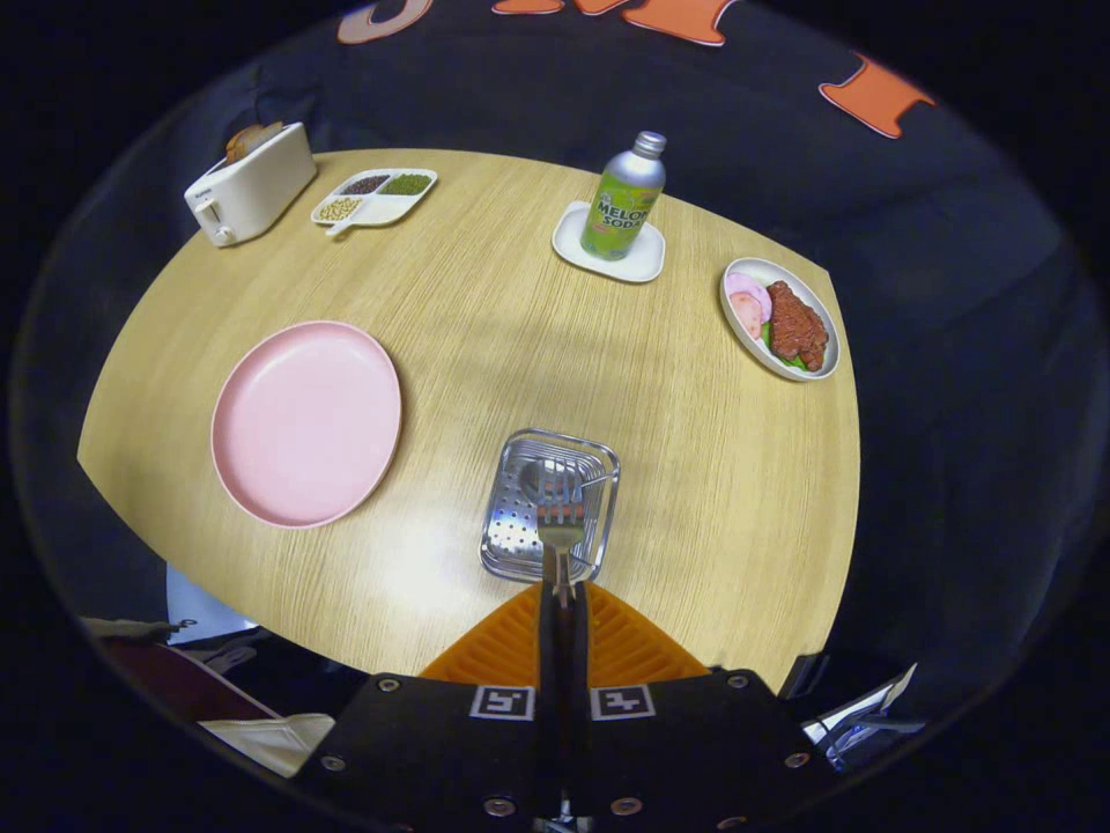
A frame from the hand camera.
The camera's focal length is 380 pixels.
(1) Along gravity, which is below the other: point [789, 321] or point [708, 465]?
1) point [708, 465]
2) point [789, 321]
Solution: 1
